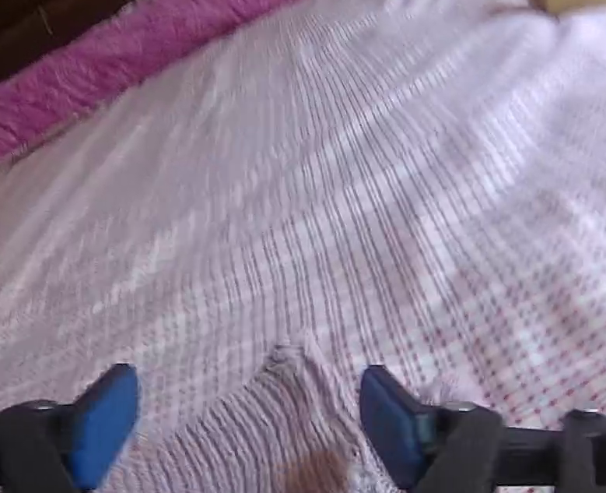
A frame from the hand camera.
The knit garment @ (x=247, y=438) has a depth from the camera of 21.7 cm.
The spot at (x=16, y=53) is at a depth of 177.3 cm.
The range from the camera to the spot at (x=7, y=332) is 41.7 cm.
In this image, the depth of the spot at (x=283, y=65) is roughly 78.2 cm.
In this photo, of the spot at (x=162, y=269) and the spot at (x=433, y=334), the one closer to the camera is the spot at (x=433, y=334).
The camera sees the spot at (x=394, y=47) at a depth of 62.1 cm.
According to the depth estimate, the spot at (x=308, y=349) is 25.5 cm from the camera.
